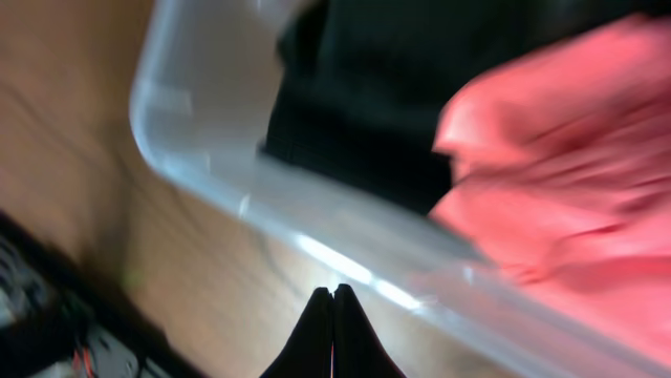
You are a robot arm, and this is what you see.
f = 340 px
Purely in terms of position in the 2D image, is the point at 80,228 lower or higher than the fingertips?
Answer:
higher
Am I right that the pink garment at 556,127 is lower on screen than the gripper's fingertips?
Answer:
no
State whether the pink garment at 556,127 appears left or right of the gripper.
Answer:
right
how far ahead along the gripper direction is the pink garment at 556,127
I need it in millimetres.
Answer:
68
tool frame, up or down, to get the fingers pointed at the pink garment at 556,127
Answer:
up
